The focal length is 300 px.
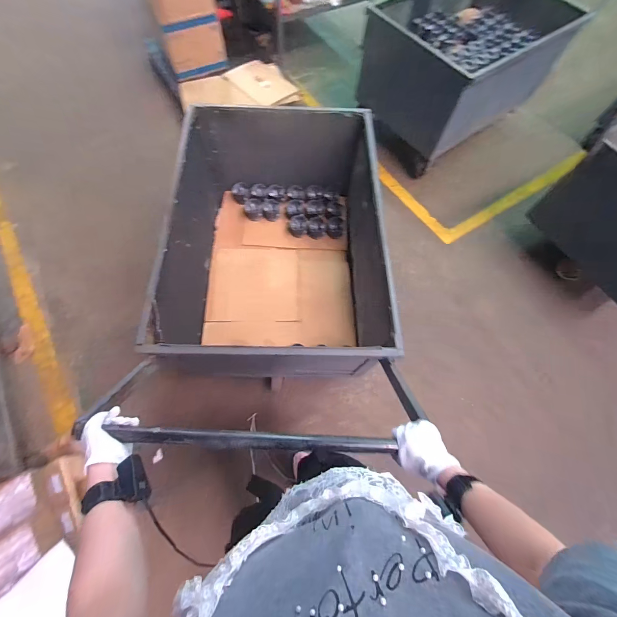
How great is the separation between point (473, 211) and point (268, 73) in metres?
1.706

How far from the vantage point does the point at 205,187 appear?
1549 mm

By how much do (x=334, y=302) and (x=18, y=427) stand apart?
4.683 ft

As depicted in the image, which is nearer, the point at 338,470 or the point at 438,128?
the point at 338,470

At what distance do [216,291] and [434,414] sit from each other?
1407 millimetres

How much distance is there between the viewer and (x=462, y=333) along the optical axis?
1.712 m

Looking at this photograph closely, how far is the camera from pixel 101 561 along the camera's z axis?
37.7cm

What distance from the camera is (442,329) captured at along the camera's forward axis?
1.769 metres

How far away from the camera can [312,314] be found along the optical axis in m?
1.458

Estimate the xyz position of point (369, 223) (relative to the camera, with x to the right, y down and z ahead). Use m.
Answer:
(0.264, -0.368, 1.288)

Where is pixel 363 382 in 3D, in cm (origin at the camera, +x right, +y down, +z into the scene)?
(25.8, 34.7, 140.0)

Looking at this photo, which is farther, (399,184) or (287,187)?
(399,184)

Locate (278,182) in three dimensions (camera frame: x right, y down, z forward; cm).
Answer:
(-16.6, -70.0, 165.4)

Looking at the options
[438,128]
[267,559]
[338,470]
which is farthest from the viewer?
[438,128]

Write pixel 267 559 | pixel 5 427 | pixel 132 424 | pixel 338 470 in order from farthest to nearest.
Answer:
pixel 5 427 > pixel 132 424 > pixel 338 470 > pixel 267 559

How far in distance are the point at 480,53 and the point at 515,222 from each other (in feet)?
3.212

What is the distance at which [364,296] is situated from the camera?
1.325m

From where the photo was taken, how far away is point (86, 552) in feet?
1.271

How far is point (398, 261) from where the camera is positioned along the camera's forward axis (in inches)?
74.05

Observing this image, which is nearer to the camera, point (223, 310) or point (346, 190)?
point (223, 310)

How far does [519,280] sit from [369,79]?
1596mm

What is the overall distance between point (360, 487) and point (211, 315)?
47.09 inches

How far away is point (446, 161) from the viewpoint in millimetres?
1901
